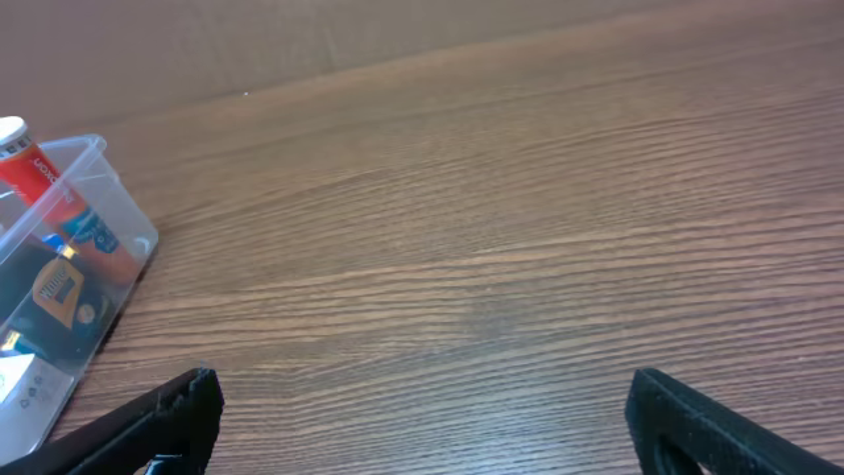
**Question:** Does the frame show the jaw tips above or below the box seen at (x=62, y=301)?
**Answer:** below

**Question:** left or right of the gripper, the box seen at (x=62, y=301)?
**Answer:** left

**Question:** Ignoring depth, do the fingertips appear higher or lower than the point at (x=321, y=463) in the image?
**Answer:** higher

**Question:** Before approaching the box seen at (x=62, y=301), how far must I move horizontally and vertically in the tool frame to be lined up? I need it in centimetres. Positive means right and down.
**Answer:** -24.0, 8.7

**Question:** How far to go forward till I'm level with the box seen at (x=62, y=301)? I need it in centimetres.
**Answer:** 16.7

